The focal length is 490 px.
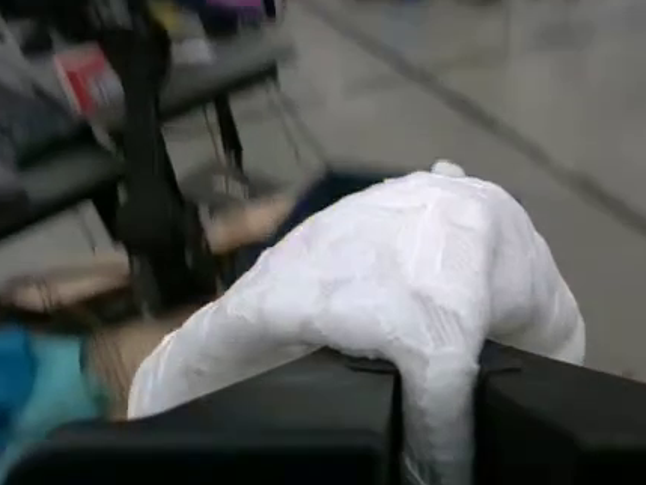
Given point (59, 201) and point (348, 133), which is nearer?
point (59, 201)

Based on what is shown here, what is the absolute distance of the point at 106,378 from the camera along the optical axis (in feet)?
2.119

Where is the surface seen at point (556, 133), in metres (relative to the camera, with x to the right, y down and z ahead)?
(1.424, -0.666, 2.894)

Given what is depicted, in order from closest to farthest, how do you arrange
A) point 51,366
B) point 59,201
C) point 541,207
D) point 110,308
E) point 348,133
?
point 51,366, point 110,308, point 59,201, point 541,207, point 348,133

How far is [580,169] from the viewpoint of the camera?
259.5 centimetres

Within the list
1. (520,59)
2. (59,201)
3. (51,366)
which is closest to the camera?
(51,366)

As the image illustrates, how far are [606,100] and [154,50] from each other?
3.297 m

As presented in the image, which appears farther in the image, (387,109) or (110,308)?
(387,109)

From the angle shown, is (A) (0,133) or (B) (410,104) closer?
(A) (0,133)

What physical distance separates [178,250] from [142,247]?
0.175 feet

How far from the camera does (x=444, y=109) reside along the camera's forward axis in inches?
126.32

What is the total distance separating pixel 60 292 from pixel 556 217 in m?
2.186

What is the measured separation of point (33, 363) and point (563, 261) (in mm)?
2071

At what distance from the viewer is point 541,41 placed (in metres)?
3.927

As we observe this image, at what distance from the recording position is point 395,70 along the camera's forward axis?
3.740m

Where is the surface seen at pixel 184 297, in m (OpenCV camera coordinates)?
(-0.202, 0.081, 0.733)

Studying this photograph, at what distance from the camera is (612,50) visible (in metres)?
3.679

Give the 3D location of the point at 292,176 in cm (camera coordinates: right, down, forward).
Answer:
(-15.9, -35.7, 271.3)

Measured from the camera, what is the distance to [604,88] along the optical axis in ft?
10.673

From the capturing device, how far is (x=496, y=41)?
157.84 inches

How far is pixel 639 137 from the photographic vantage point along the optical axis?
2.763 m

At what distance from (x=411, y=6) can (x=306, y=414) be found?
5.363m

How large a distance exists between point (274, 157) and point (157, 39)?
2.205 meters
